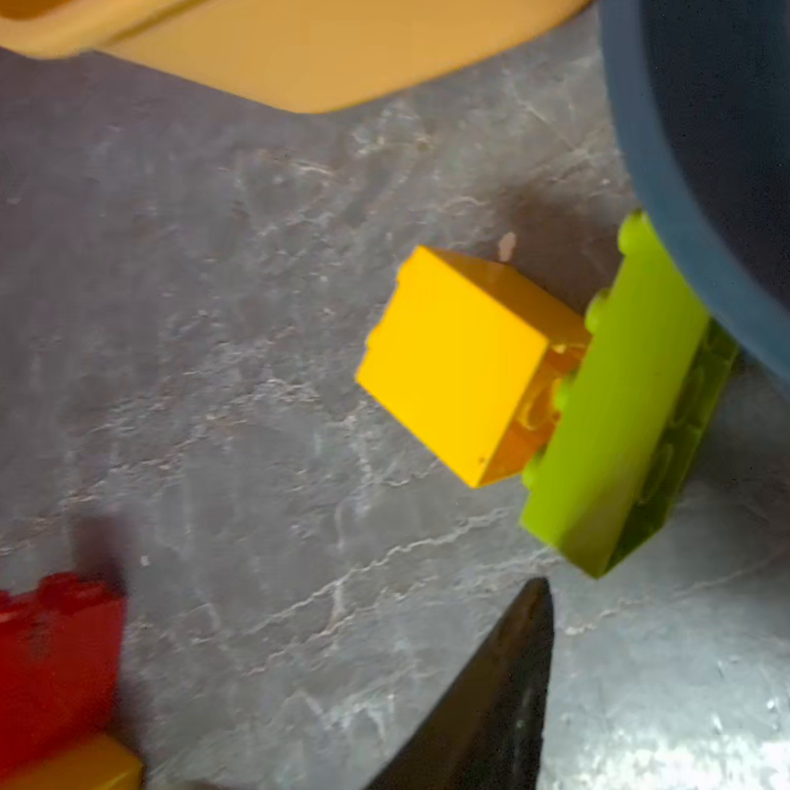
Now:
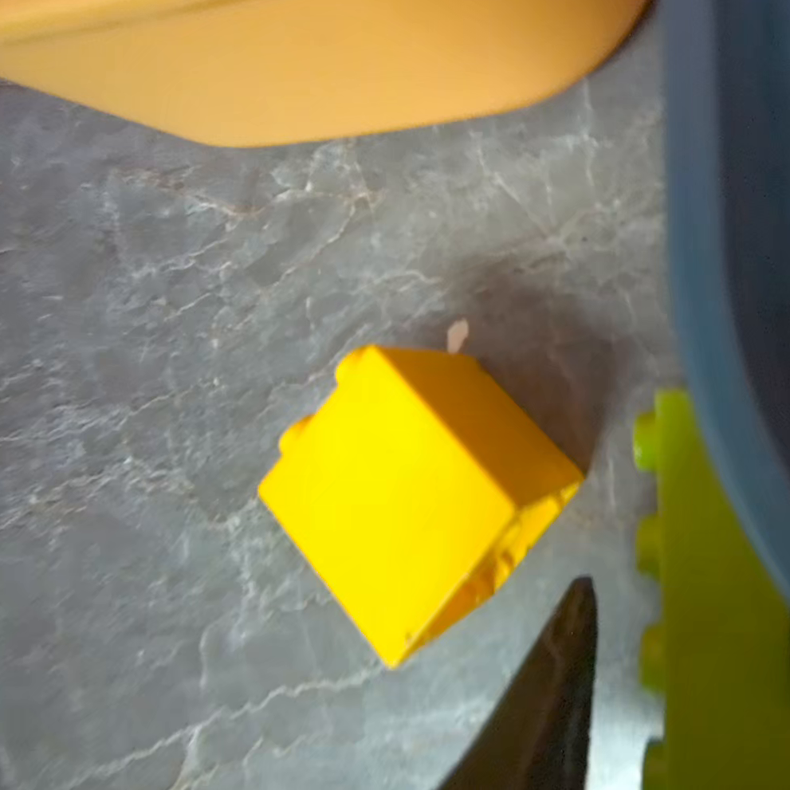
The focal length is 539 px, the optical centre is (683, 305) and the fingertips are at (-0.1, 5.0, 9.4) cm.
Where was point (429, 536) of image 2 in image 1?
[485, 378]
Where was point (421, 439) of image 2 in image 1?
[469, 307]
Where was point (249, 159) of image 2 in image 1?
[334, 126]
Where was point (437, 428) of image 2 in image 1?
[479, 296]
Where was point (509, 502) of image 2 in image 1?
[541, 336]
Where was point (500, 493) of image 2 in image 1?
[532, 331]
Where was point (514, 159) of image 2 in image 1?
[541, 86]
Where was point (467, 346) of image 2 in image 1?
[515, 254]
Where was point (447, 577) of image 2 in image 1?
[504, 406]
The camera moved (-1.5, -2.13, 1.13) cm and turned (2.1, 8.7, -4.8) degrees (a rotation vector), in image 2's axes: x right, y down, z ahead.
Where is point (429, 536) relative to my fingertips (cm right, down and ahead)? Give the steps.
Same point in image 1: (485, 378)
Lens distortion: small
Corrected for the turn = (485, 378) rotated by (-2.1, -8.7, 4.8) degrees = (378, 383)
Shift in y = 383 − 536 = -153 px
Pixels from centre = 383 − 305 = 78 px
Depth = (focal length × move down − pixels from centre × move ahead) / shift = (539 × (-2.13) − 78 × 1.13) / (-153) = (-1148.07 − 88.14) / (-153) = -1236.21 / (-153) = 8.1 cm
Right of the camera ≈ -3.8 cm
Down from the camera ≈ 3.3 cm
Offset = (right, down, depth) − fingertips = (-3.8, 3.3, 8.1) − (-0.1, 5.0, 9.4) = (-3.7, -1.7, -1.3) cm
Is that point where the fingertips would close? no
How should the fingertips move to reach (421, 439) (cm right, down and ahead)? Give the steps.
Same point in image 1: (469, 307)
Lens distortion: small
Corrected for the turn = (469, 307) rotated by (-2.1, -8.7, 4.8) degrees = (367, 305)
Shift in y = 305 − 439 = -134 px
Pixels from centre = 305 − 305 = 0 px
Depth = (focal length × move down − pixels from centre × move ahead) / shift = (539 × (-2.13) − 0 × 1.13) / (-134) = (-1148.07 − 0) / (-134) = -1148.07 / (-134) = 8.6 cm
Right of the camera = (x − centre x) × depth / focal length = (421 − 683) × 8.6 / 539 = -4.2 cm
Down from the camera = (y − centre y) × depth / focal length = (439 − 305) × 8.6 / 539 = 2.1 cm
Offset = (right, down, depth) − fingertips = (-4.2, 2.1, 8.6) − (-0.1, 5.0, 9.4) = (-4.1, -2.9, -0.8) cm
Is that point where the fingertips would close? no
